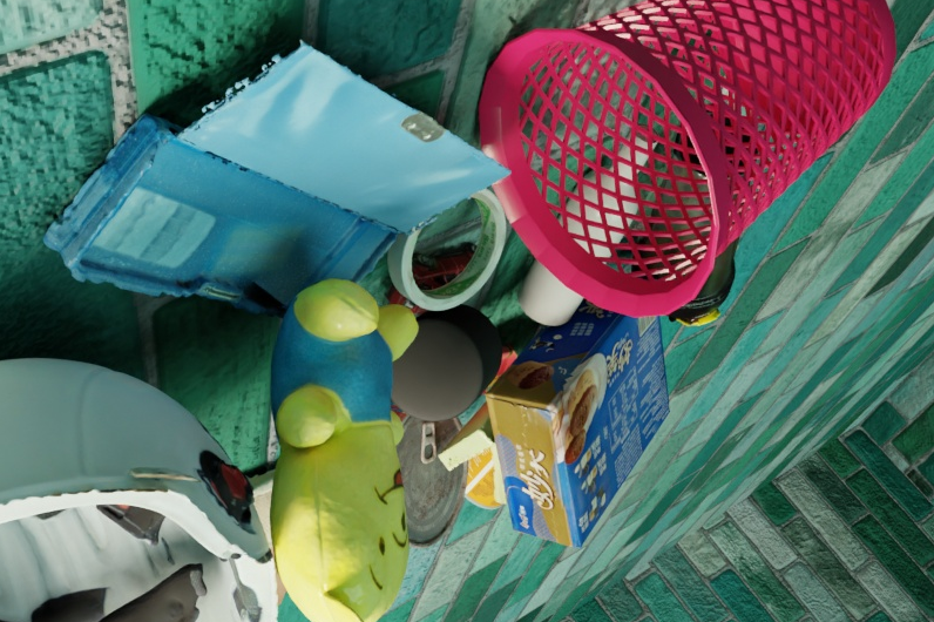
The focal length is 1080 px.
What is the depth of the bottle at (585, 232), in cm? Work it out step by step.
Edges: (626, 144), (549, 326)
Actual size: about 15.7 cm
Size in the image = sqrt((626 - 549)^2 + (326 - 144)^2) = 198 px
Depth = focal length * actual size / size in the image = 1080 * 15.7 / 198 = 85.6 cm
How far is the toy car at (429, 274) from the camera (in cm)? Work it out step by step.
Edges: (465, 242), (407, 307)
Actual size: about 6.5 cm
Size in the image = sqrt((465 - 407)^2 + (307 - 242)^2) = 87 px
Depth = focal length * actual size / size in the image = 1080 * 6.5 / 87 = 80.7 cm
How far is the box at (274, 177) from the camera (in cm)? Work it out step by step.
Edges: (79, 188), (501, 253)
Actual size: about 23.7 cm
Size in the image = sqrt((501 - 79)^2 + (253 - 188)^2) = 427 px
Depth = focal length * actual size / size in the image = 1080 * 23.7 / 427 = 59.9 cm
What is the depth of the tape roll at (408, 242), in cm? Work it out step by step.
Edges: (394, 287), (507, 223)
Actual size: about 9.0 cm
Size in the image = sqrt((507 - 394)^2 + (287 - 223)^2) = 130 px
Depth = focal length * actual size / size in the image = 1080 * 9.0 / 130 = 74.8 cm
